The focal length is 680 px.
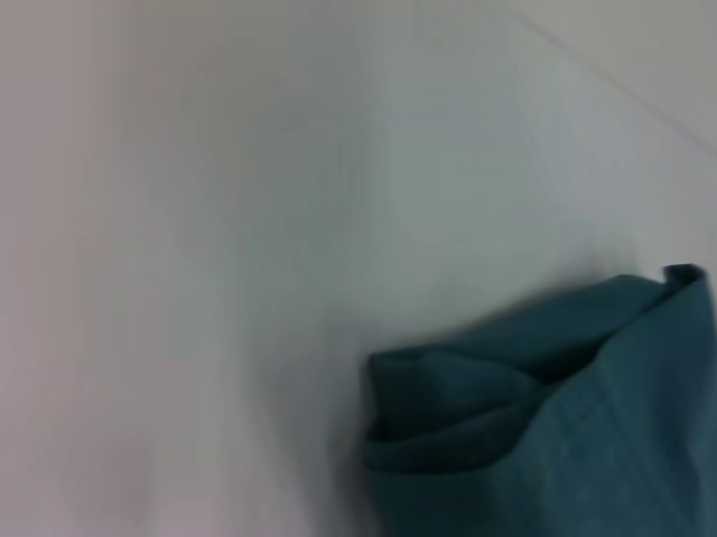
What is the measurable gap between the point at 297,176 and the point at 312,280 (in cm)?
4.0

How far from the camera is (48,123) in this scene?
0.197 meters

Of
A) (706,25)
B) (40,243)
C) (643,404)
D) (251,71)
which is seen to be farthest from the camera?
(706,25)

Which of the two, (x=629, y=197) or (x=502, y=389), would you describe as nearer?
(x=502, y=389)

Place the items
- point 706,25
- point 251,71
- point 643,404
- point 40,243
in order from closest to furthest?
point 40,243 → point 251,71 → point 643,404 → point 706,25

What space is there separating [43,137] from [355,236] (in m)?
0.121

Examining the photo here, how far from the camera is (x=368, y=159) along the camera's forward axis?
0.289 meters

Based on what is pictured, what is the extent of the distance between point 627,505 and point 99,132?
236 millimetres

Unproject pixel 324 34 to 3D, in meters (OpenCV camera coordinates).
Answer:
(-0.011, -0.099, 0.285)

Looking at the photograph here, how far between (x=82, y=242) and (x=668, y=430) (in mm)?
256

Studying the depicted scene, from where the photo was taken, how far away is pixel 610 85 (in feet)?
1.559

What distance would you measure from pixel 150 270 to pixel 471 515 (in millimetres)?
130

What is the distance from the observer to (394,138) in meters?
0.304

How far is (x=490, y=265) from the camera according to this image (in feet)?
1.098

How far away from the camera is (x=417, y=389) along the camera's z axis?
0.256 m

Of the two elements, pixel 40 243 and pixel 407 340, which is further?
pixel 407 340

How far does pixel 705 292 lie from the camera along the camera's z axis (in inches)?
14.14

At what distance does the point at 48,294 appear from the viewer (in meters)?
0.188

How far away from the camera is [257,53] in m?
0.257

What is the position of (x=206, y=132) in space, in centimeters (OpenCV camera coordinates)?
(-4.9, -4.8, 23.4)

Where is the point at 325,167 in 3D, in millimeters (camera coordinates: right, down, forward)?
(-10, -42, 270)

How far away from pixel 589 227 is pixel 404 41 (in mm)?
171
